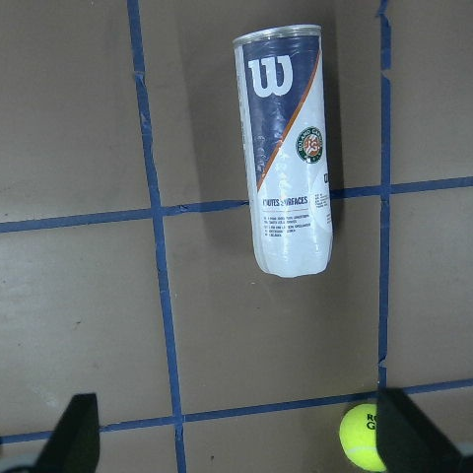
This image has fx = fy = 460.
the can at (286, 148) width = 7.0 cm.
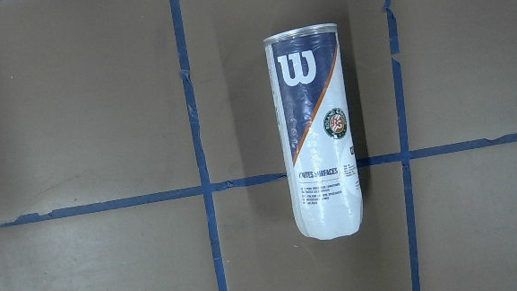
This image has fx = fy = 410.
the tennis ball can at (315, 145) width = 7.0 cm.
